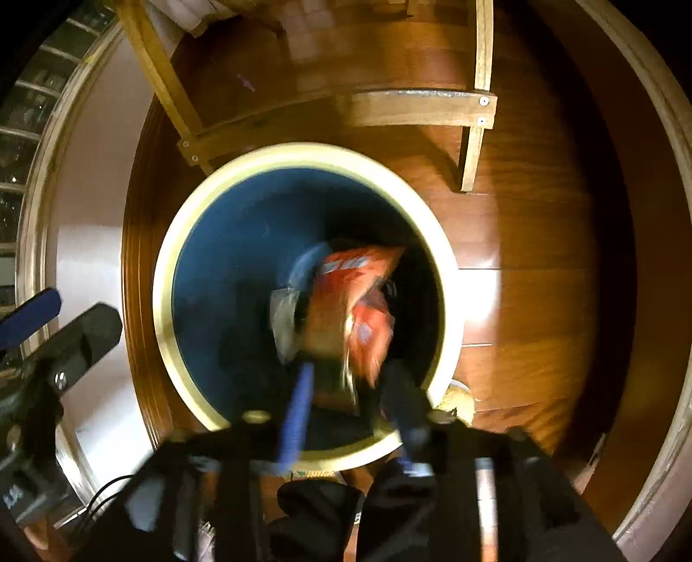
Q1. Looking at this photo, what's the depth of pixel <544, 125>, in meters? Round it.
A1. ~0.33 meters

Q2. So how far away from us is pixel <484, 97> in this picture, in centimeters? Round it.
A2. ~21 centimeters

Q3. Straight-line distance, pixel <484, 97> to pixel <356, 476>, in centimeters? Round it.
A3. ~64 centimeters

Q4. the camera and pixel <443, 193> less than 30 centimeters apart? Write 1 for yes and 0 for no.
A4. 0

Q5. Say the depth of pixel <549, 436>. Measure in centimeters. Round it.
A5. ~37 centimeters

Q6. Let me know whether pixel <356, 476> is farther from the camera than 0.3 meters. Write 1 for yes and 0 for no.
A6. 1

